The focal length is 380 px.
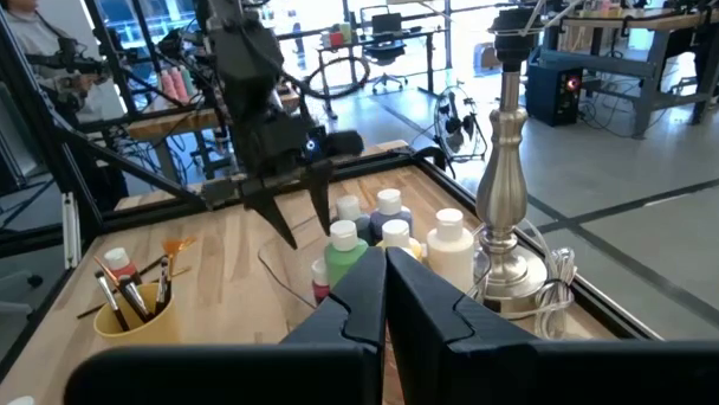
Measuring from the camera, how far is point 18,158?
278.7 cm

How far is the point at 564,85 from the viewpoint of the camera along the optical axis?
3066 mm

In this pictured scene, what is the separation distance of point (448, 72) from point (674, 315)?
12.266 ft

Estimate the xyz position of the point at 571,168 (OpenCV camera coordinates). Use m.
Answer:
(1.433, -0.228, 2.608)

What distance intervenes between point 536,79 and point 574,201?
56.95 inches

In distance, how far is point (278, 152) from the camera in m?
0.386

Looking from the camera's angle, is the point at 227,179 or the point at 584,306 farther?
the point at 584,306

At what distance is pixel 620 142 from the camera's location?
9.429ft

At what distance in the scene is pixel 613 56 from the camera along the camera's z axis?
2925mm

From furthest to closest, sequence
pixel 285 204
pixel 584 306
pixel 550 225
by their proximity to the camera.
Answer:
1. pixel 550 225
2. pixel 285 204
3. pixel 584 306

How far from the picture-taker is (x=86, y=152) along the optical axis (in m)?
0.718

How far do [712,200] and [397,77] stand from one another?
3.265 metres

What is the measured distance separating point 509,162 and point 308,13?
349.3 cm

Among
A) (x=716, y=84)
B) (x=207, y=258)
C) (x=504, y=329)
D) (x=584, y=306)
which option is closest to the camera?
(x=504, y=329)

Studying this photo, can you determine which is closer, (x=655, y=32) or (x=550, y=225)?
(x=550, y=225)

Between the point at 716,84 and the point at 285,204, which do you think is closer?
the point at 285,204

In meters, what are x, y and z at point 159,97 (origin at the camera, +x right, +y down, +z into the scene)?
(-0.997, -0.521, 1.894)

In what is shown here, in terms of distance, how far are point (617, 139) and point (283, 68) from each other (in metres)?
3.307

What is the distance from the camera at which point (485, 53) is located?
15.344 feet

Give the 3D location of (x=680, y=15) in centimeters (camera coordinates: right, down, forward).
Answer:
(205.2, -119.0, 247.1)

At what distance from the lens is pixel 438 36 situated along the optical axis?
14.936ft

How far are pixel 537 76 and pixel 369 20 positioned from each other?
5.239 ft

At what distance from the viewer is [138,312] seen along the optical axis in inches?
17.07
